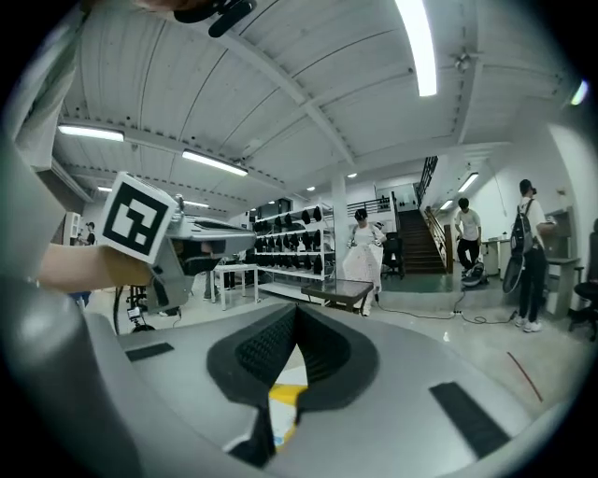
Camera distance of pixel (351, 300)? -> 1.08 meters
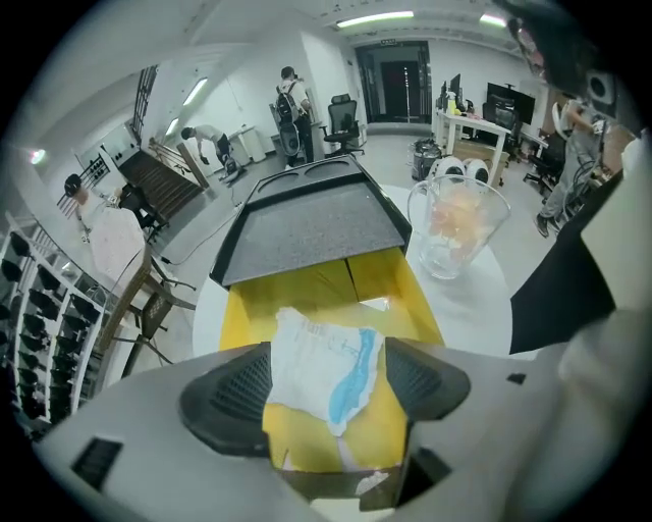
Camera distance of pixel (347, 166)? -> 0.24 meters
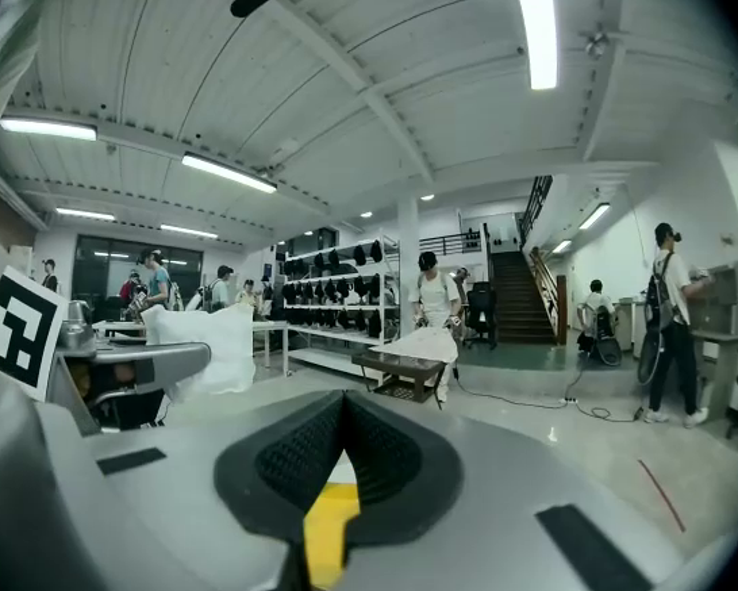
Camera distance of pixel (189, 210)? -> 2.90 meters
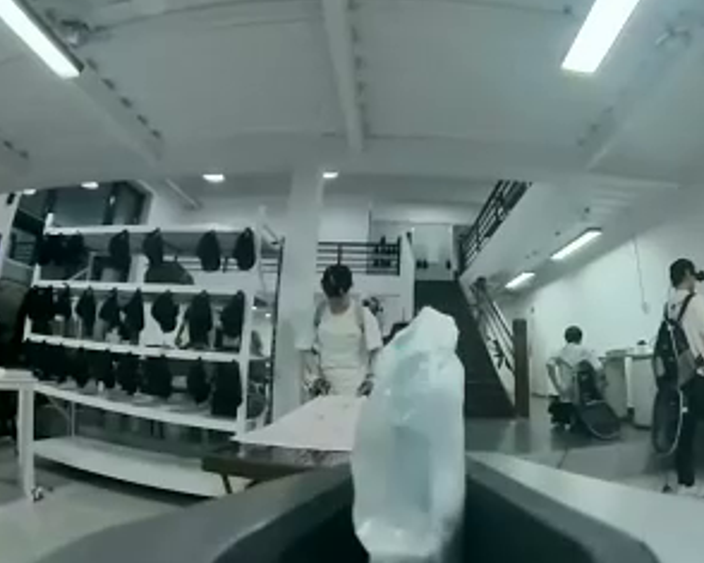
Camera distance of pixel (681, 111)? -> 1.86 meters
